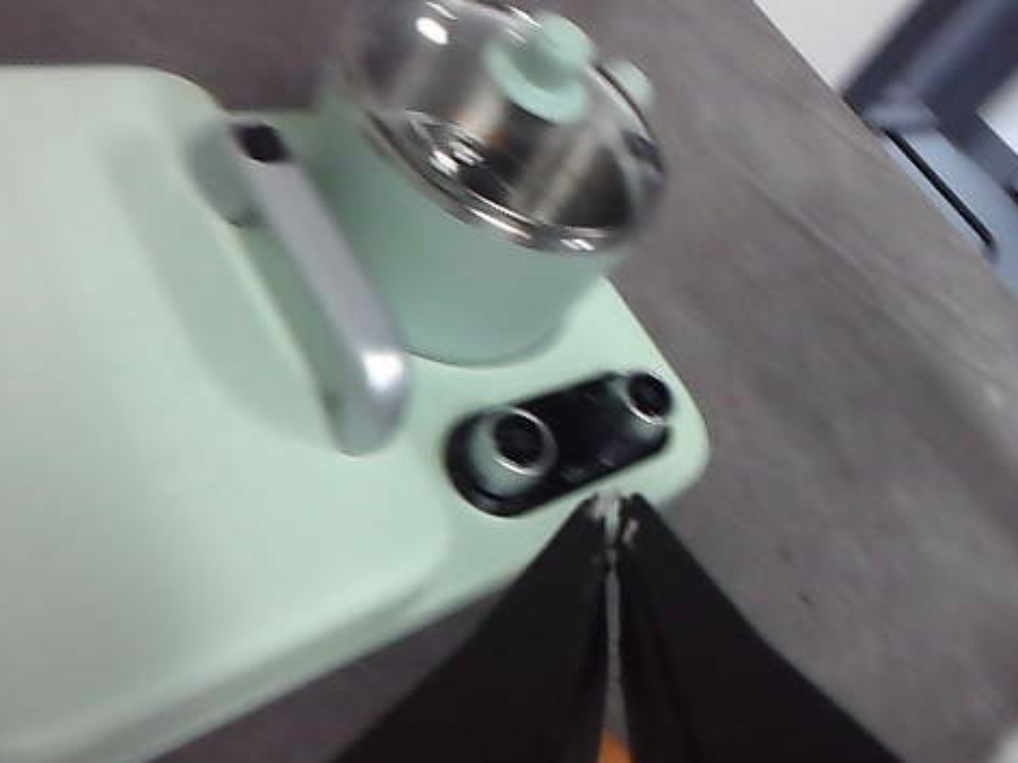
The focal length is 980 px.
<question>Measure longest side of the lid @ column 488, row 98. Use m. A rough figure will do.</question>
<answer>0.16 m</answer>
